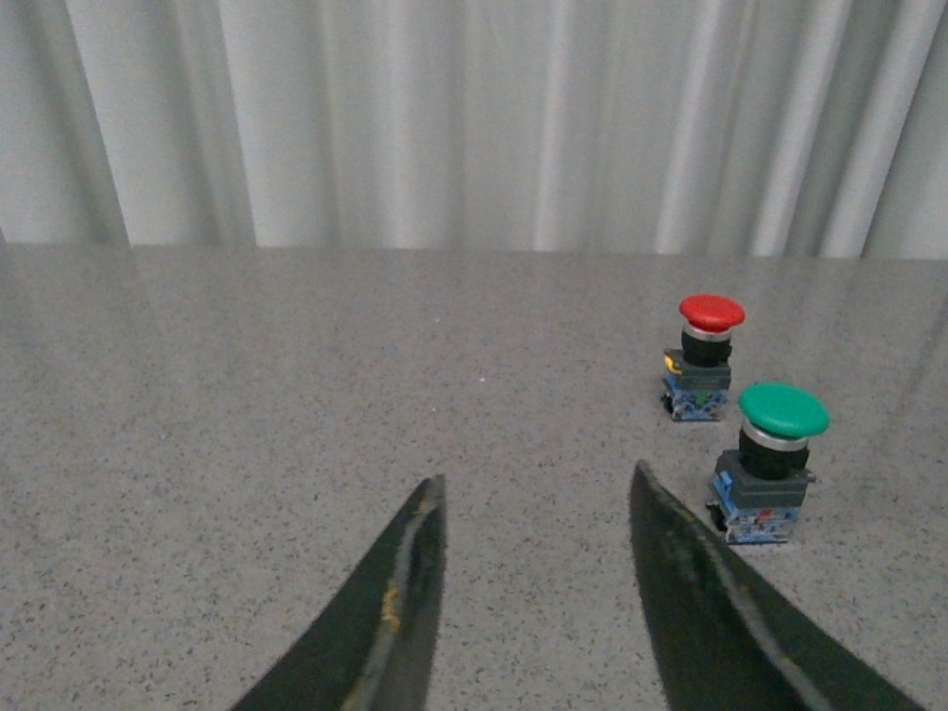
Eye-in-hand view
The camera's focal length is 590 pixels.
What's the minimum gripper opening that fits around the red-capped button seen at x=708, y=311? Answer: 3.6 centimeters
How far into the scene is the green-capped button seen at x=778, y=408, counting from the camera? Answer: 26.3 centimeters
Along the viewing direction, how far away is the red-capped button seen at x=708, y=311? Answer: 35.2 centimeters
